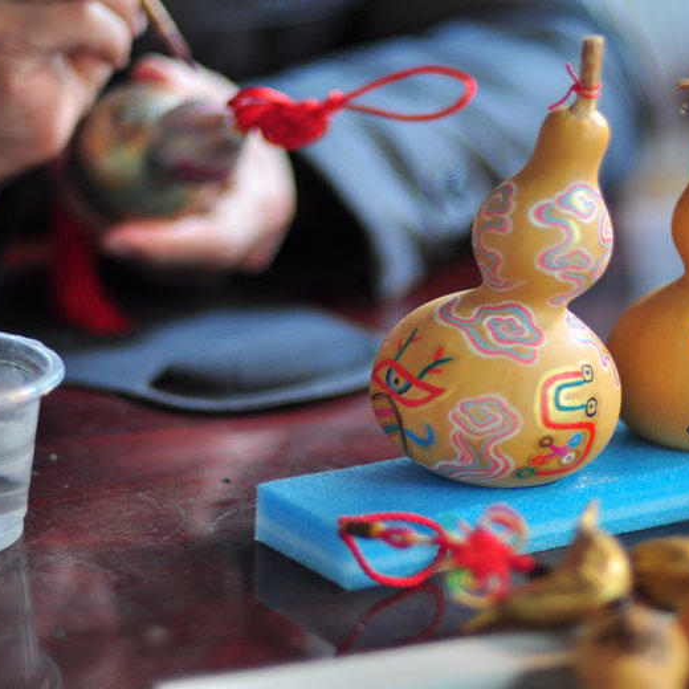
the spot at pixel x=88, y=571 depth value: 27.5 inches
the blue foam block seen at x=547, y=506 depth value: 28.6 inches
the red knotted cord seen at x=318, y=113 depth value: 31.6 inches
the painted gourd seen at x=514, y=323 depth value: 28.4 inches
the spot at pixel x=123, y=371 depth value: 36.3 inches
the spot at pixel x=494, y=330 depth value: 28.3 inches
